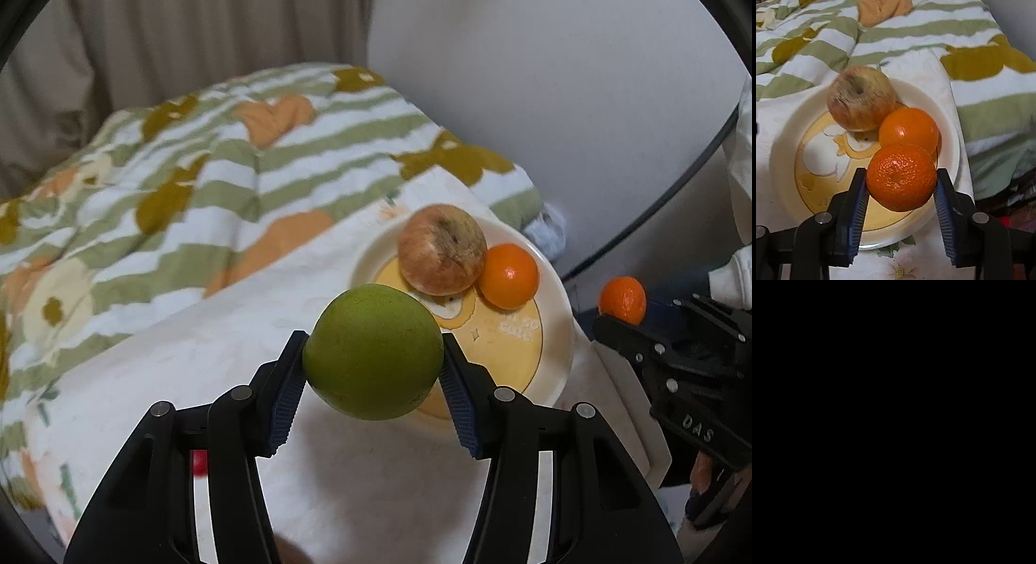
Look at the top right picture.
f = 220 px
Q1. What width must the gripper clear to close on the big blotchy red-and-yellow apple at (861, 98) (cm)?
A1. Approximately 6.5 centimeters.

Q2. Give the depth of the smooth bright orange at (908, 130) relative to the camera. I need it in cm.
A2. Around 20.6 centimeters.

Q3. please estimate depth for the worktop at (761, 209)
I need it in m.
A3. Its depth is about 0.214 meters.

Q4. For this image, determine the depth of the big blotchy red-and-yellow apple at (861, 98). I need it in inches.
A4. Estimated at 8.4 inches.

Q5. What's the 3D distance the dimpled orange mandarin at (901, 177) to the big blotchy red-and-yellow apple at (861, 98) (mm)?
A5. The distance is about 129 millimeters.

